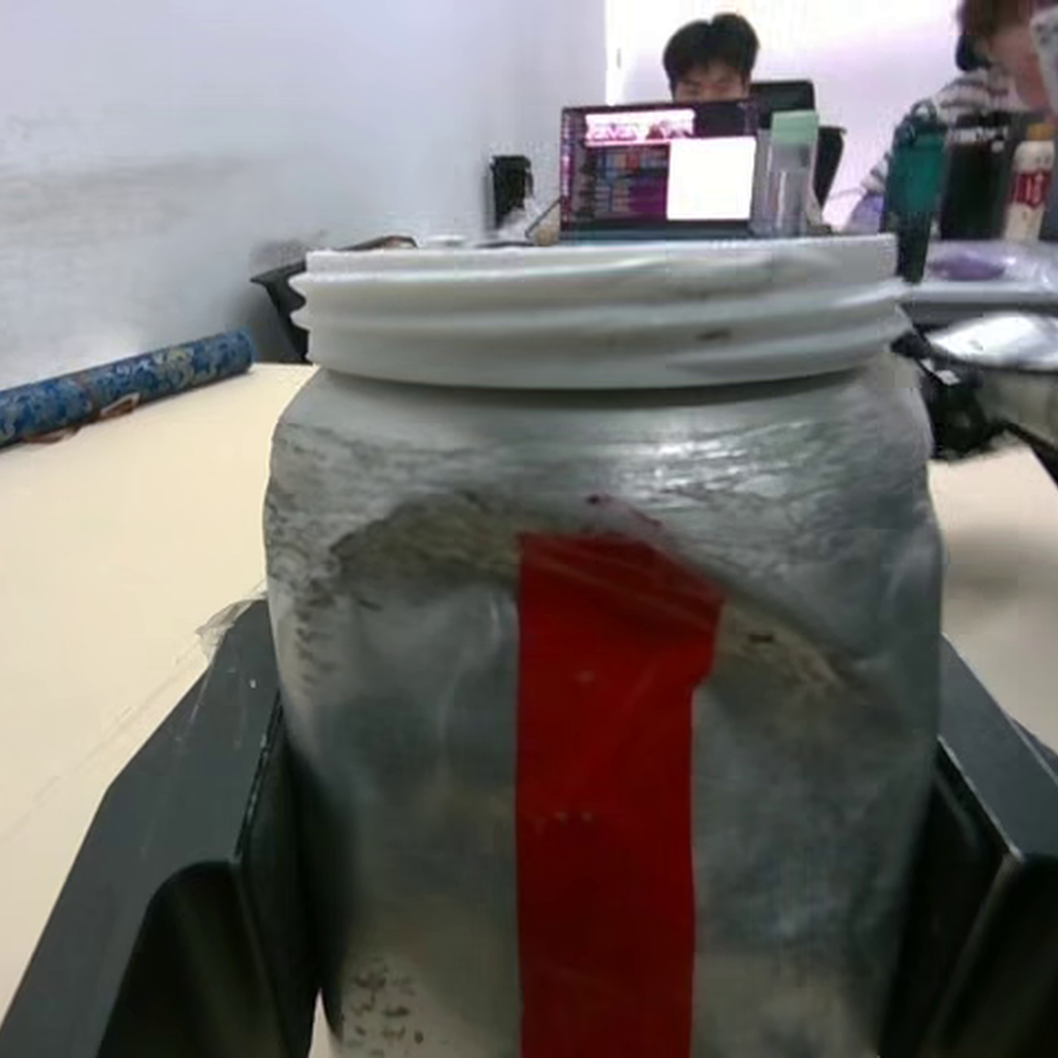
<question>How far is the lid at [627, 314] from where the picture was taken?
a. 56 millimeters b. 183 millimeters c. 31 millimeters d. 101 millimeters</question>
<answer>a. 56 millimeters</answer>
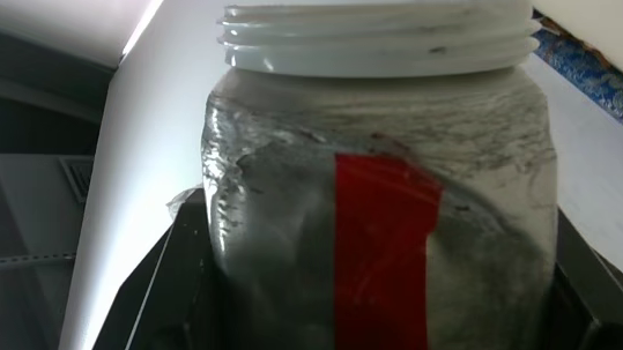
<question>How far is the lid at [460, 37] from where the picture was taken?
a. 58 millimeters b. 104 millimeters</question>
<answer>a. 58 millimeters</answer>
